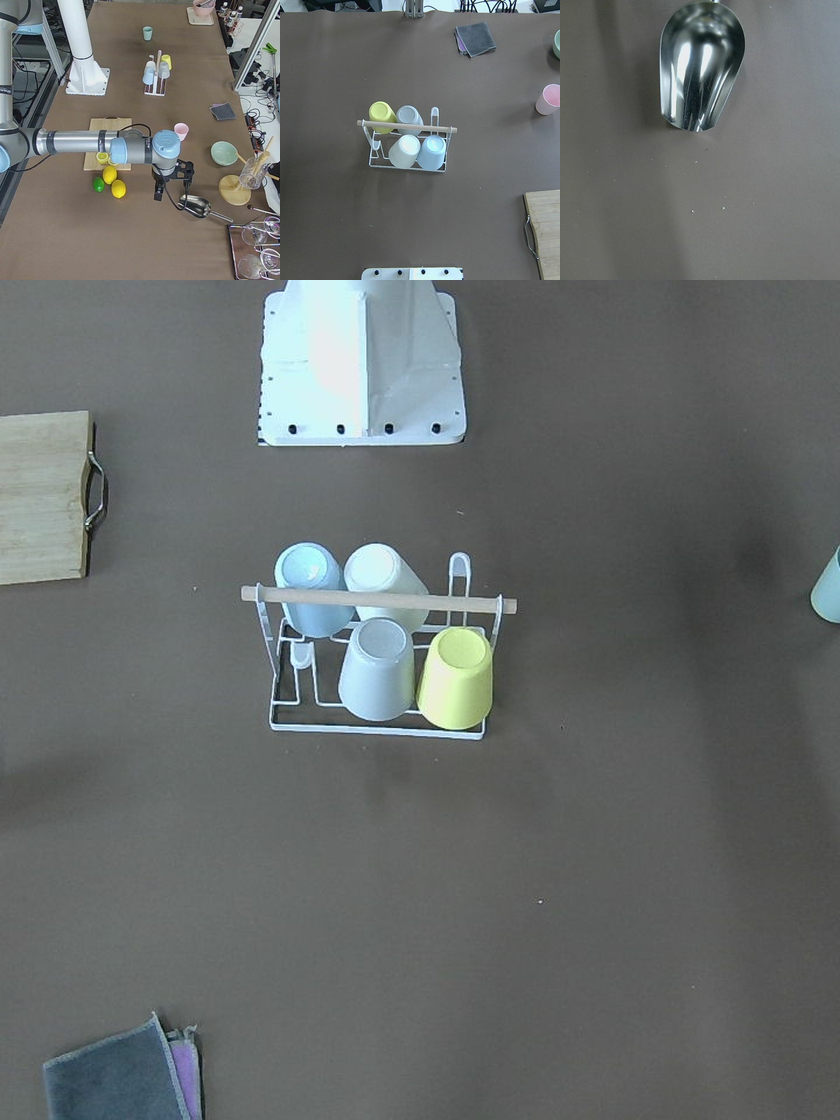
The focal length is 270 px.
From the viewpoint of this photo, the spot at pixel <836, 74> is 347 millimetres away.
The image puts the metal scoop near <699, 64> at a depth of 323 millimetres.
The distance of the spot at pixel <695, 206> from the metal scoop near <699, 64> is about 177 millimetres.
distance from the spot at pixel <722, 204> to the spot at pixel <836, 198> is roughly 145 millimetres
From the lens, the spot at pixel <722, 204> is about 345 millimetres away.
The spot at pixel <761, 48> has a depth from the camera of 348 millimetres.
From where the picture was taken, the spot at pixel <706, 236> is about 344 millimetres away.
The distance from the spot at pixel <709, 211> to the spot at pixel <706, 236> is 33 millimetres.
